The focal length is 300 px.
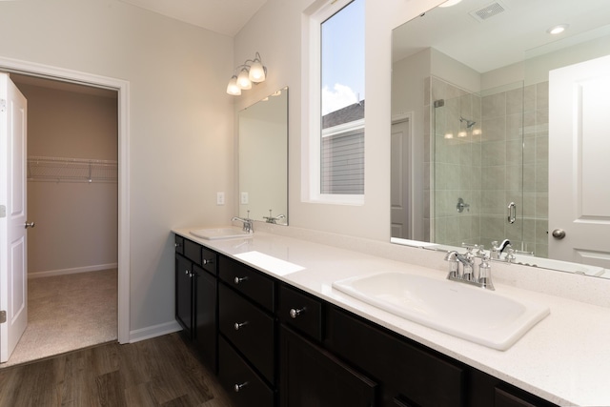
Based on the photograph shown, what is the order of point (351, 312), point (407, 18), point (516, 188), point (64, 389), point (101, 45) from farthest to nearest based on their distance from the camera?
point (101, 45)
point (64, 389)
point (407, 18)
point (516, 188)
point (351, 312)

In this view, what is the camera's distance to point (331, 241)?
1.81 metres

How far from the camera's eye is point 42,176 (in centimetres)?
405

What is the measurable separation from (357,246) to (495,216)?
0.68 meters

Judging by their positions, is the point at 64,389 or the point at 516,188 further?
the point at 64,389

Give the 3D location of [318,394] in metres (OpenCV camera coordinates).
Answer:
(0.05, 0.63, 1.01)

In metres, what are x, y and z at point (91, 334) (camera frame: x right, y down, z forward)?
(-1.72, 1.05, 2.45)

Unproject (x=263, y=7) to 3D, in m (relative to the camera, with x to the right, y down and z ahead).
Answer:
(-0.33, -1.56, 2.42)

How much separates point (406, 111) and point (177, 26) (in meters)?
2.21

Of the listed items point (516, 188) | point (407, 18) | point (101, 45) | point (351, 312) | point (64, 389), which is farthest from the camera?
point (101, 45)

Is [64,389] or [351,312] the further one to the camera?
[64,389]

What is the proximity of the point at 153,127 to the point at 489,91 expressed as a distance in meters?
2.35

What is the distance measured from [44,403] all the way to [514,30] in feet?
9.30

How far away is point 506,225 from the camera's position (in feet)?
3.68

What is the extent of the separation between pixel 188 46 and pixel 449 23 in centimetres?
219

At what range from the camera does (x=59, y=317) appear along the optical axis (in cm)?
275

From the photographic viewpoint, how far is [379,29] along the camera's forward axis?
1522mm

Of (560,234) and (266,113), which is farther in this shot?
(266,113)

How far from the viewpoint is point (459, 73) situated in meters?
1.28

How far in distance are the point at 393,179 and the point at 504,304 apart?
0.73 meters

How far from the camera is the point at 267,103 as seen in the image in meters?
2.41

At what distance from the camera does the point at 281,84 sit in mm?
2260

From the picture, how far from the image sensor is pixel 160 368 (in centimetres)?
201
